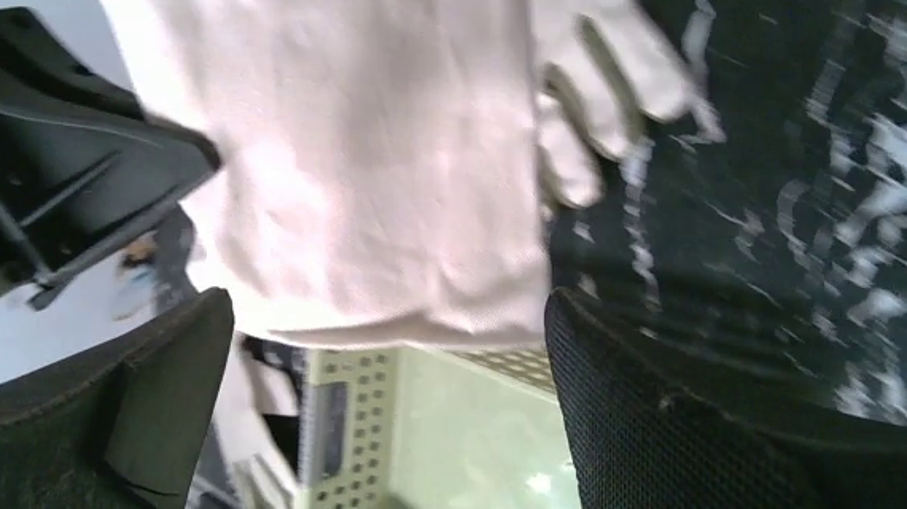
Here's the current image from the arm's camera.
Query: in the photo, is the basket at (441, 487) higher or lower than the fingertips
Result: Lower
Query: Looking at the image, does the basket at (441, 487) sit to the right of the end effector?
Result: Yes
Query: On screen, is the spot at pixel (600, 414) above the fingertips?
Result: No
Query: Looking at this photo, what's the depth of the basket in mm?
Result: 478
